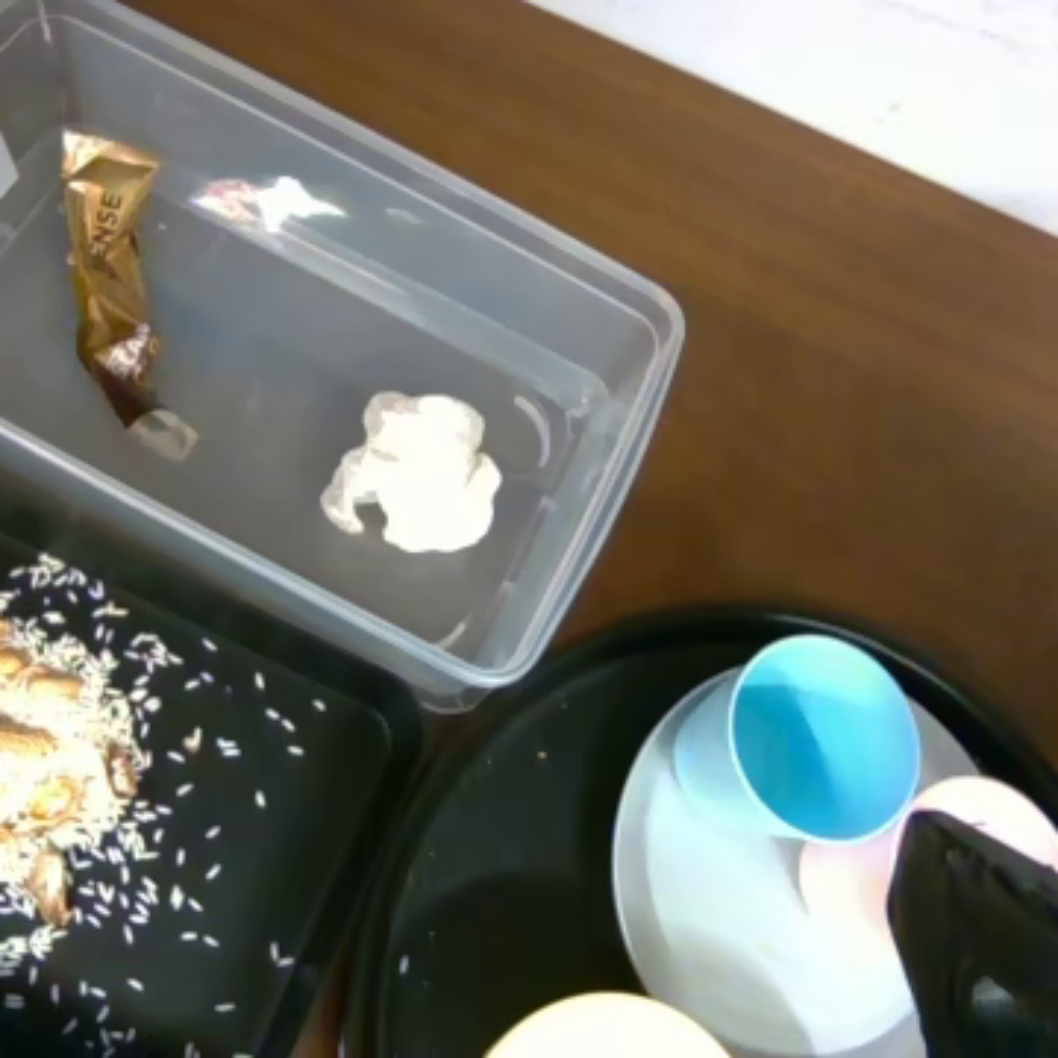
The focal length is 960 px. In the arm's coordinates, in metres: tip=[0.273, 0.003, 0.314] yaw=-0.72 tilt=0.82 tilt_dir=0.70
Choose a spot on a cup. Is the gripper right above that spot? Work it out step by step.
Cup: at (797, 739)
Where the gripper would land: (305, 874)
Gap right in the image ~ 0.191 m
Gap up in the image ~ 0.053 m
Image right, in the arm's axes = (cos(yaw), sin(yaw)) = (cos(-0.72), sin(-0.72)) = (0.752, -0.659)
Image up, in the arm's axes = (-sin(yaw), cos(yaw)) = (0.659, 0.752)
Move = gap right * image right + gap up * image up = 0.191 * (0.752, -0.659) + 0.053 * (0.659, 0.752) = (0.179, -0.086) m
Goal = tip + move = (0.273, 0.003) + (0.179, -0.086) = (0.452, -0.083) m
Distance to move = sqrt(0.179**2 + (-0.086)**2) = 0.199 m
Lined up (within 0.02 m)? 0.199 >= 0.02, so no
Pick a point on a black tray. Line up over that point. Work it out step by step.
Black tray: at (489, 938)
Where the gripper would land: (305, 874)
Gap right in the image ~ 0.078 m
Gap up in the image ~ -0.025 m
Image right, in the arm's axes = (cos(yaw), sin(yaw)) = (cos(-0.72), sin(-0.72)) = (0.752, -0.659)
Image up, in the arm's axes = (-sin(yaw), cos(yaw)) = (0.659, 0.752)
Move = gap right * image right + gap up * image up = 0.078 * (0.752, -0.659) + (-0.025) * (0.659, 0.752) = (0.042, -0.070) m
Goal = tip + move = (0.273, 0.003) + (0.042, -0.070) = (0.315, -0.067) m
Distance to move = sqrt(0.042**2 + (-0.070)**2) = 0.082 m
Lined up already (within 0.02 m)? 0.082 >= 0.02, so no
